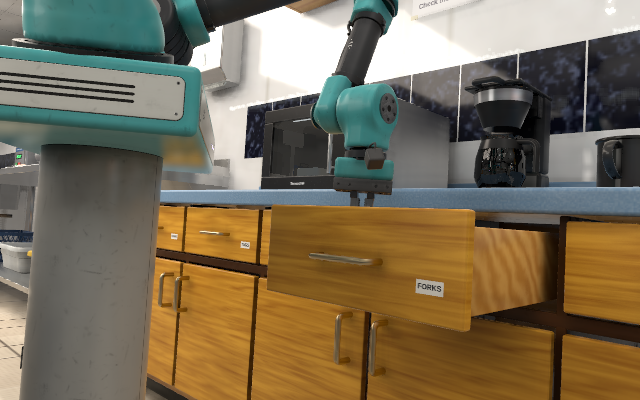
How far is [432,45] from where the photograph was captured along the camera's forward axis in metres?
1.73

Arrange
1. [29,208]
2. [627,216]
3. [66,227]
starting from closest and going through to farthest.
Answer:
[66,227] < [627,216] < [29,208]

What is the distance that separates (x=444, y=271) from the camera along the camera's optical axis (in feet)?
2.00

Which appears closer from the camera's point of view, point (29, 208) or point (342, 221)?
point (342, 221)

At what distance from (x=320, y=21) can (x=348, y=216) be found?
162.0 centimetres

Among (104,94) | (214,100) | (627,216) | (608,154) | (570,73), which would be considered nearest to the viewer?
(104,94)

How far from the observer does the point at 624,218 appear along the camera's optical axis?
0.79m

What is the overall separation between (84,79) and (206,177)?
1921mm

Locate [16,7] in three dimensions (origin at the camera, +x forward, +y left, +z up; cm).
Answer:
(446.9, 276.7, 175.5)

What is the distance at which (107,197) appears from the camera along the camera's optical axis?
671mm

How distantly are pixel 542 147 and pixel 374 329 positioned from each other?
2.262 feet

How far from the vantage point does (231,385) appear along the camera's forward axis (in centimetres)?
136.6

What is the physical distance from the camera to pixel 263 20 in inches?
94.94

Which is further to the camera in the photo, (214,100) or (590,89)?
(214,100)

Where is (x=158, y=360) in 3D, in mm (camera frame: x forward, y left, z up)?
(1649, 543, -540)

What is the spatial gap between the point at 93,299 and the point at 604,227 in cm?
75.7

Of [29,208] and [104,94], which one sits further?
[29,208]

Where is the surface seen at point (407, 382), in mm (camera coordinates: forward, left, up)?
(978, -175, -364)

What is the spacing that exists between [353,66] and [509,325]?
0.53 m

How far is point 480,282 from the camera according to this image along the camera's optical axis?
2.158 ft

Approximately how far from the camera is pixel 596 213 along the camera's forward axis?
0.75 metres

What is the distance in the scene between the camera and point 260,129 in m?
2.36

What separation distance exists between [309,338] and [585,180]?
870mm
